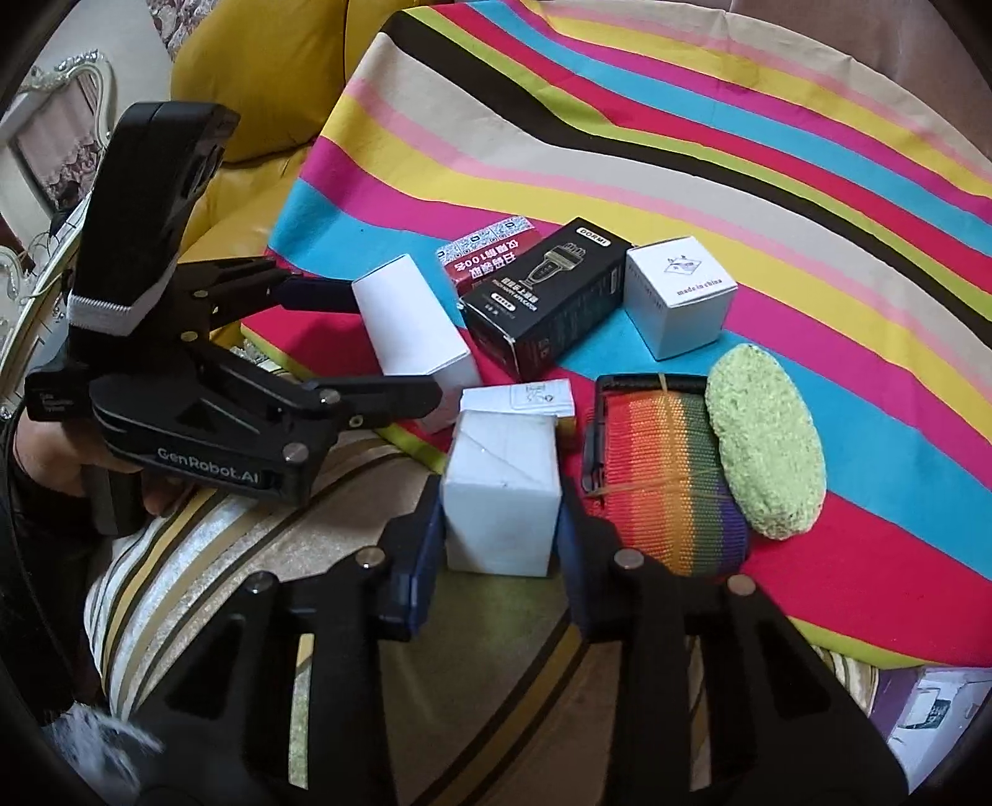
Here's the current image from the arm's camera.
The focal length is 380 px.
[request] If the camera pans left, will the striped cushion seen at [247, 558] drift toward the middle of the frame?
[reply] yes
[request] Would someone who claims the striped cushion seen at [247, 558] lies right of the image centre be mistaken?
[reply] yes
